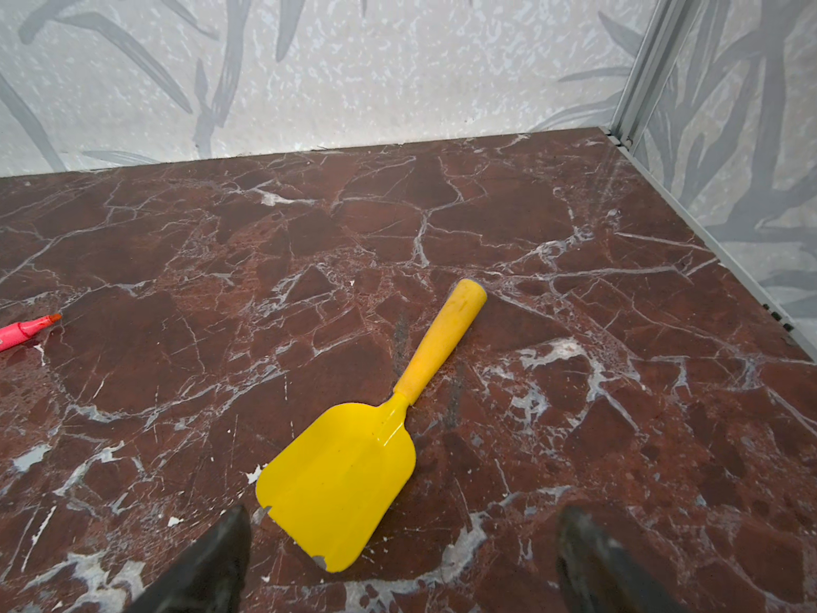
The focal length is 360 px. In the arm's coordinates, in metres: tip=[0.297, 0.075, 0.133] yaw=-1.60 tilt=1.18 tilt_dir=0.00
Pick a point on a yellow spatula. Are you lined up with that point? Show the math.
Yellow spatula: pixel (330, 484)
Where the gripper would land, going straight down: (411, 583)
Gap right in the image ≈ -0.045 m
Gap up in the image ≈ 0.045 m
Image right, in the arm's axes = (cos(yaw), sin(yaw)) = (cos(-1.60), sin(-1.60)) = (-0.029, -1.000)
Image up, in the arm's axes = (-sin(yaw), cos(yaw)) = (1.000, -0.029)
Move = gap right × image right + gap up × image up = -0.045 × (-0.029, -1.000) + 0.045 × (1.000, -0.029) = (0.046, 0.044) m
New position = tip + move = (0.297, 0.075) + (0.046, 0.044) = (0.343, 0.119) m
Length of the move = √(0.046² + 0.044²) = 0.064 m
Lined up (within 0.02 m)? 0.064 ≥ 0.02, so no
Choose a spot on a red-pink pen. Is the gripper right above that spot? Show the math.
Red-pink pen: pixel (18, 329)
Where the gripper would land, going straight down: (411, 583)
Gap right in the image ≈ -0.317 m
Gap up in the image ≈ 0.163 m
Image right, in the arm's axes = (cos(yaw), sin(yaw)) = (cos(-1.60), sin(-1.60)) = (-0.029, -1.000)
Image up, in the arm's axes = (-sin(yaw), cos(yaw)) = (1.000, -0.029)
Move = gap right × image right + gap up × image up = -0.317 × (-0.029, -1.000) + 0.163 × (1.000, -0.029) = (0.172, 0.312) m
New position = tip + move = (0.297, 0.075) + (0.172, 0.312) = (0.469, 0.387) m
Length of the move = √(0.172² + 0.312²) = 0.356 m
Lined up (within 0.02 m)? 0.356 ≥ 0.02, so no
